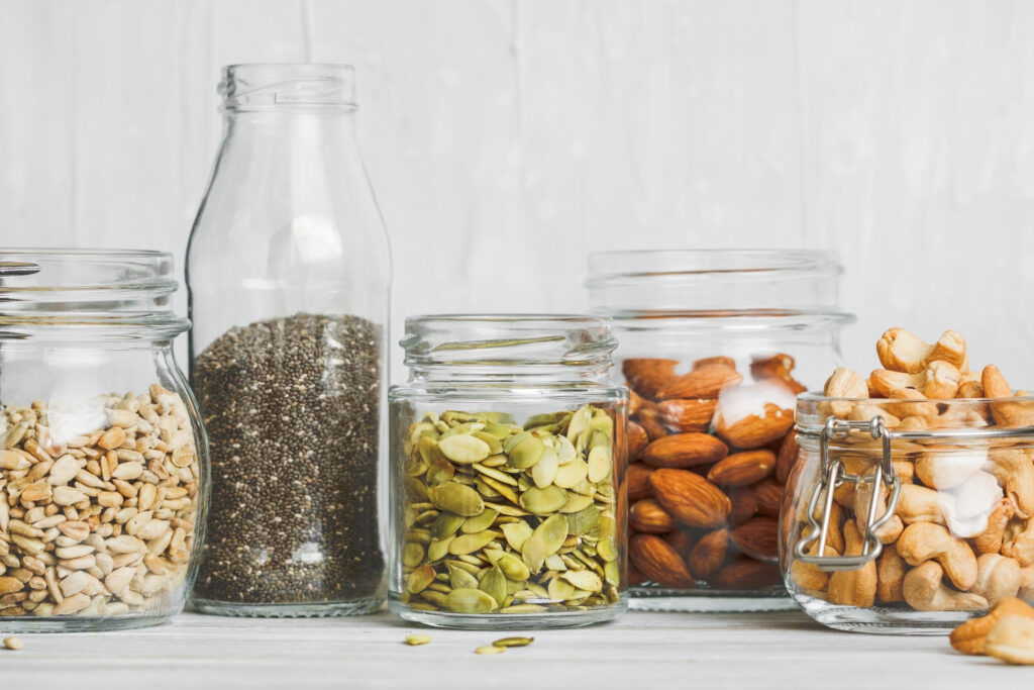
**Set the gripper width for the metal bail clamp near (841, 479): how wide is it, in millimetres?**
Around 23 mm, I'd say.

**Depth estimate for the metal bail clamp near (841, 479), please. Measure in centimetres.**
About 52.6 cm.

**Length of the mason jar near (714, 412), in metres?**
About 0.111 m, I think.

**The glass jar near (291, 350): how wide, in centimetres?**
Something like 6.0 cm.

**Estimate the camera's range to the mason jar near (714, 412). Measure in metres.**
It's 0.567 m away.

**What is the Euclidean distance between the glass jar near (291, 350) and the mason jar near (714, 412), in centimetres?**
It's about 13.0 cm.

